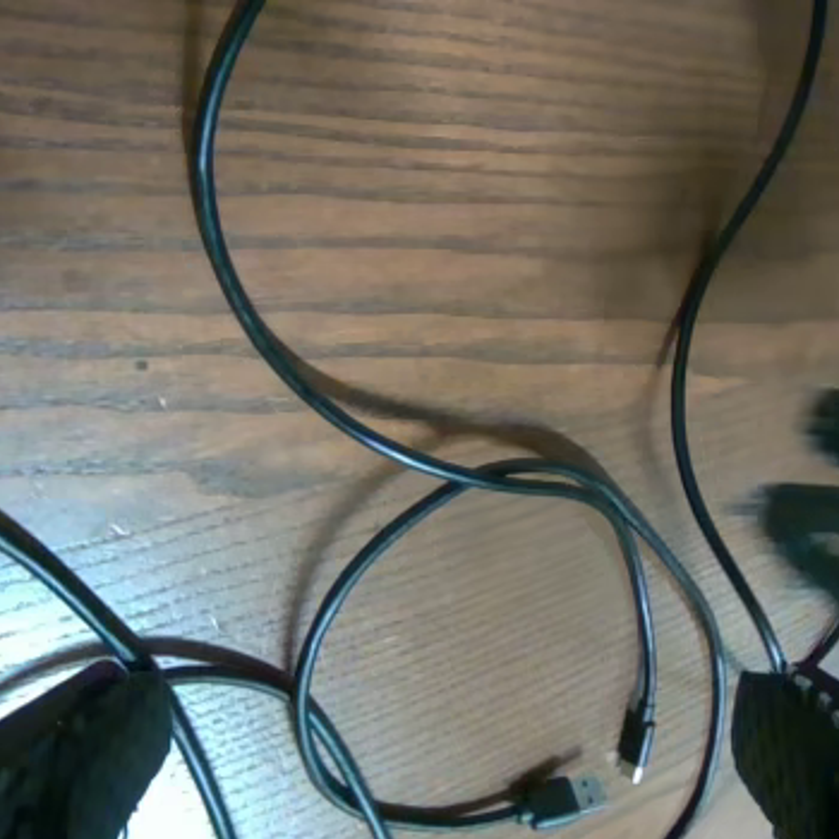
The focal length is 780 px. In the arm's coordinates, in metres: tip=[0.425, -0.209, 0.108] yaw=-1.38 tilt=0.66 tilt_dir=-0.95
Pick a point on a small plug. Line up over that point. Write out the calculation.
Small plug: at (559, 799)
Where the gripper would land: (178, 495)
Gap right in the picture ≈ 0.124 m
Gap up in the picture ≈ -0.132 m
Picture right, in the arm's axes = (cos(yaw), sin(yaw)) = (cos(-1.38), sin(-1.38)) = (0.190, -0.982)
Picture up, in the arm's axes = (-sin(yaw), cos(yaw)) = (0.982, 0.190)
Move = gap right * picture right + gap up * picture up = 0.124 * (0.190, -0.982) + (-0.132) * (0.982, 0.190) = (-0.106, -0.147) m
New position = tip + move = (0.425, -0.209) + (-0.106, -0.147) = (0.319, -0.356) m
Length of the move = sqrt((-0.106)^2 + (-0.147)^2) = 0.181 m
Lined up already (within 0.02 m)? 0.181 >= 0.02, so no
